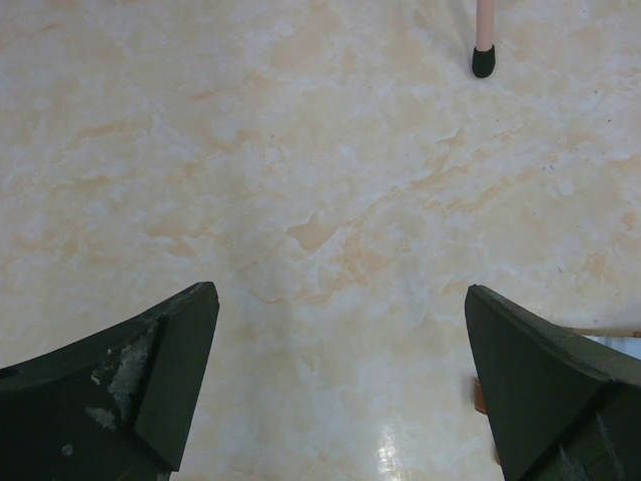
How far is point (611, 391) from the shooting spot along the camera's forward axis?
2.64 inches

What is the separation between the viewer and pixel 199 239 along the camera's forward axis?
374mm

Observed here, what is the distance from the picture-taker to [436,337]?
0.336 metres

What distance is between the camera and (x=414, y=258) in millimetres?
352

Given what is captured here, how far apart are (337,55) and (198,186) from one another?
0.579ft

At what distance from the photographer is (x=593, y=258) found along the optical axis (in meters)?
0.337

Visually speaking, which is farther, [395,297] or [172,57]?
[172,57]

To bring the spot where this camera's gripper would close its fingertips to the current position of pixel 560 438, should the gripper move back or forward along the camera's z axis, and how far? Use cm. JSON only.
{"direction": "back", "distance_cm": 6.7}

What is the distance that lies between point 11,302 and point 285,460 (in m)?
0.269

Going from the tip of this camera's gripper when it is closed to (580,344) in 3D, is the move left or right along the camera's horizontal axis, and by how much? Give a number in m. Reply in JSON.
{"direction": "right", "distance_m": 0.049}

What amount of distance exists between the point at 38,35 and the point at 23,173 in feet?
0.488

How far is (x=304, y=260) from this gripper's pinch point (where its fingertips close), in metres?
0.212

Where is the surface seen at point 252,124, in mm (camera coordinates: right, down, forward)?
(-61, -105, 395)

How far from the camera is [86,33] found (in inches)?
17.15

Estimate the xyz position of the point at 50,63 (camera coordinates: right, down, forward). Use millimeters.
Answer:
(-265, -174, 431)

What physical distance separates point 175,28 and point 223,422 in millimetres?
366

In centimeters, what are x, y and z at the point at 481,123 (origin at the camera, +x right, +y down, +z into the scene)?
(14.1, -10.2, 37.4)

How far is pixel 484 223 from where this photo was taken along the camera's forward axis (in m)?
0.353

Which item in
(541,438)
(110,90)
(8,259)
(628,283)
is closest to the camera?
(541,438)

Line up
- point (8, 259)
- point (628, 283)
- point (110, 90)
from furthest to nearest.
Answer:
point (110, 90) → point (8, 259) → point (628, 283)

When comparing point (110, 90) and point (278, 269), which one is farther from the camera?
point (110, 90)

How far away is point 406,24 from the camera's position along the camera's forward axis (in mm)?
404

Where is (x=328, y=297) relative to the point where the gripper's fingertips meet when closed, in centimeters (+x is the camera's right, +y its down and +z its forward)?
(0.0, 2.7, 20.2)

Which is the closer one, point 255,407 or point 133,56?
point 255,407

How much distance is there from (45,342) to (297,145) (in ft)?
0.883

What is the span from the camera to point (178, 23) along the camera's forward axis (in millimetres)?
428

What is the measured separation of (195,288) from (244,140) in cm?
27.7
